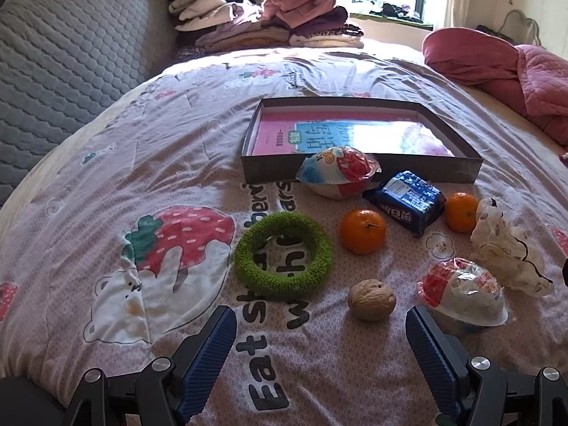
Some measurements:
If a bug swapped left and right in a detector, which object would it wrongly call the left one, the cream scrunchie or the blue snack pack?

the cream scrunchie

Right or left: which direction should I push the walnut to widen its gap from the photo's centre line?

right

If you rotated this photo by 180 degrees, would the blue snack pack be the higher of the two, compared with the walnut?

no

If a tool must reach the blue snack pack from the side not facing the cream scrunchie, is that left or right, from the camera's view?

left

Using clock directions with 12 straight ahead, is the shallow grey box seen at 405,164 nearer 9 o'clock or 3 o'clock for someone in front of the camera facing it?

9 o'clock

